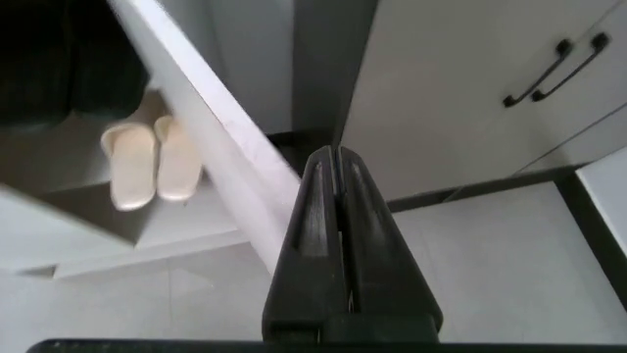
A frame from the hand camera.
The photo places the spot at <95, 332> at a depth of 780 millimeters.
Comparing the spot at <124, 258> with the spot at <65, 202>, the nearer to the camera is the spot at <65, 202>.
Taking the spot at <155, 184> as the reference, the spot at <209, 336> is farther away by 231 millimeters.
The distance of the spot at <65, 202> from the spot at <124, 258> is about 310 millimeters.
